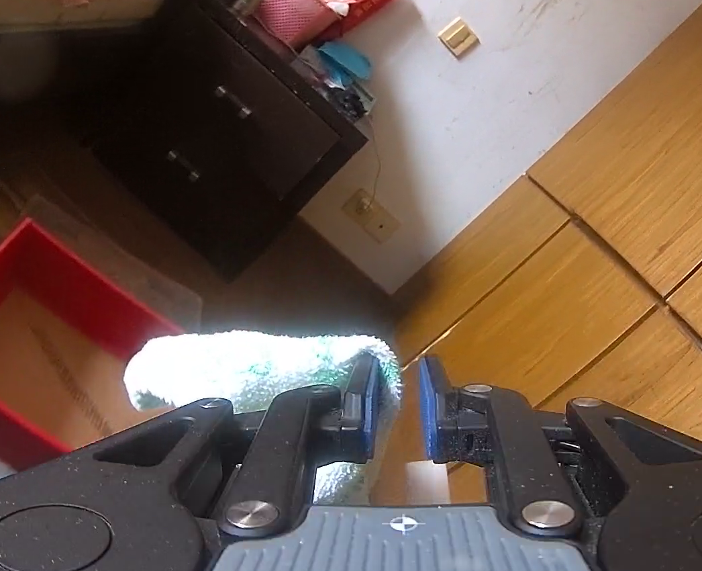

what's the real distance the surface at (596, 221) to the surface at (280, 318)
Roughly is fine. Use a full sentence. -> The vector from the surface at (596, 221) to the surface at (280, 318) has a length of 794 mm.
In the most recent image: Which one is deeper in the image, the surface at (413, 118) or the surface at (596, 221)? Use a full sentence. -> Ranking the surface at (596, 221) and the surface at (413, 118) by depth, the farther comes out as the surface at (413, 118).
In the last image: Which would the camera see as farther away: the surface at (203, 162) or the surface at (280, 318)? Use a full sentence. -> Ranking the surface at (203, 162) and the surface at (280, 318) by depth, the farther comes out as the surface at (280, 318).
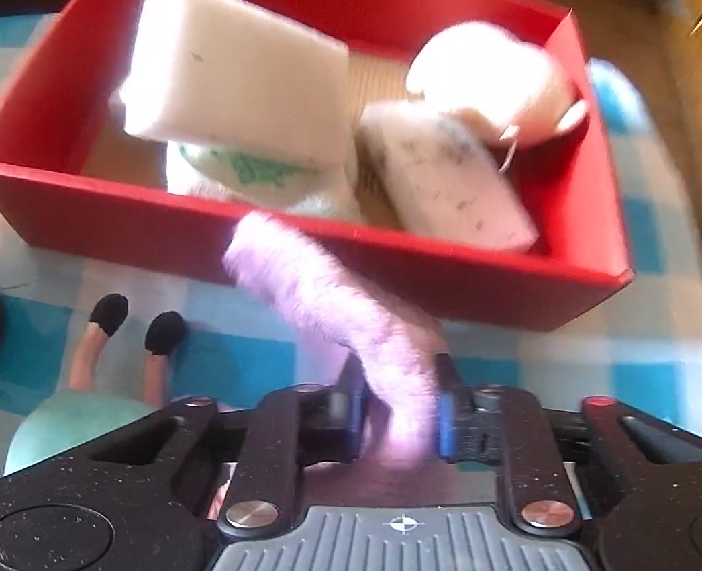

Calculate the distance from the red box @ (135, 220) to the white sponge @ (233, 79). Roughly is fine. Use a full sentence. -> Measured point to point, the red box @ (135, 220) and the white sponge @ (233, 79) are 65 mm apart.
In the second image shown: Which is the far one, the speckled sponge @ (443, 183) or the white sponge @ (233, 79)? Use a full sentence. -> Checking the speckled sponge @ (443, 183) against the white sponge @ (233, 79), the farther from the camera turns out to be the speckled sponge.
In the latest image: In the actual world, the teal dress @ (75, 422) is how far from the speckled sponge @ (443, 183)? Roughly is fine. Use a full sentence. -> As the crow flies, the teal dress @ (75, 422) to the speckled sponge @ (443, 183) is 192 mm.
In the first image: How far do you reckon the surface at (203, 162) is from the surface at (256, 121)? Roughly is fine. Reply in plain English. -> Straight-line distance, the surface at (203, 162) to the surface at (256, 121): 158 mm.
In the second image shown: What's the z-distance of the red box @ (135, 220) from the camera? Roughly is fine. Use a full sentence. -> The camera's distance to the red box @ (135, 220) comes out to 181 mm.
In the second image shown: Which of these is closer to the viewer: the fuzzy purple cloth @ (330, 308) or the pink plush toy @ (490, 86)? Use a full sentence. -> Between the fuzzy purple cloth @ (330, 308) and the pink plush toy @ (490, 86), the one more in the foreground is the fuzzy purple cloth.
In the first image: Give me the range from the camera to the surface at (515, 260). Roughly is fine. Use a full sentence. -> Along the camera's viewing axis, the surface at (515, 260) is 1146 mm out.
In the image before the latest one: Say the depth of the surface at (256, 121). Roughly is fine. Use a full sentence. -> The surface at (256, 121) lies at roughly 1018 mm from the camera.
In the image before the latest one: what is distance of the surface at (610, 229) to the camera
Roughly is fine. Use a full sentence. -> Looking through the camera, the surface at (610, 229) is about 905 mm away.
